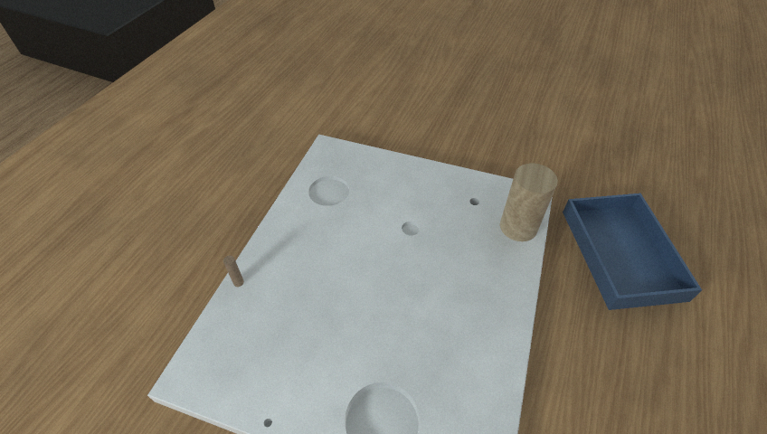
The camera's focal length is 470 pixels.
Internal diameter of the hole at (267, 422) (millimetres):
4 mm
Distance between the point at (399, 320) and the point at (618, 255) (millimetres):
154 mm
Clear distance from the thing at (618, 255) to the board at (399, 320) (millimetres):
10 mm
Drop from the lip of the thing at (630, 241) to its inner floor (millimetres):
12 mm
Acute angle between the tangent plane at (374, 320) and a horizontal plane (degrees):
0°
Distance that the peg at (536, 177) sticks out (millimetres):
46 mm
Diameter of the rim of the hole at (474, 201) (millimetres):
7 mm
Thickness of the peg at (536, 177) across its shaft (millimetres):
25 mm
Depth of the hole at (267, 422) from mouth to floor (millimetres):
4 mm
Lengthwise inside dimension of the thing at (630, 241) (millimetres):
75 mm
